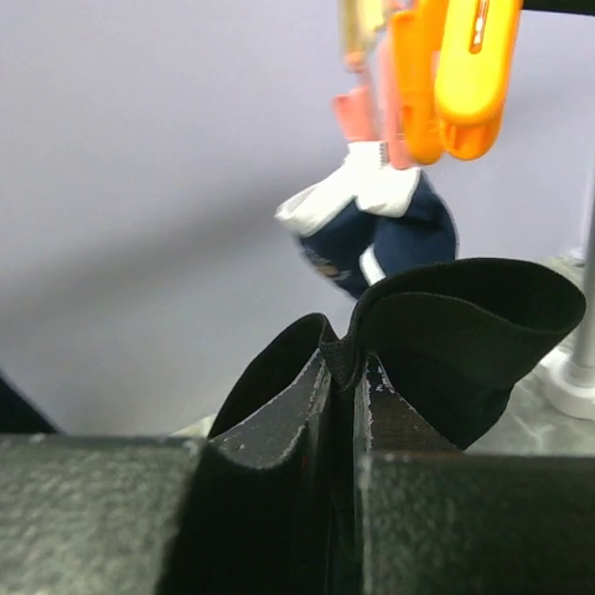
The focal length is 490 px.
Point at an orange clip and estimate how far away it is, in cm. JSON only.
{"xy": [479, 37], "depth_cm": 9.9}
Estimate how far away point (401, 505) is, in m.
0.031
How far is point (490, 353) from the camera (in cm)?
15.8
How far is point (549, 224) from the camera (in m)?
0.628
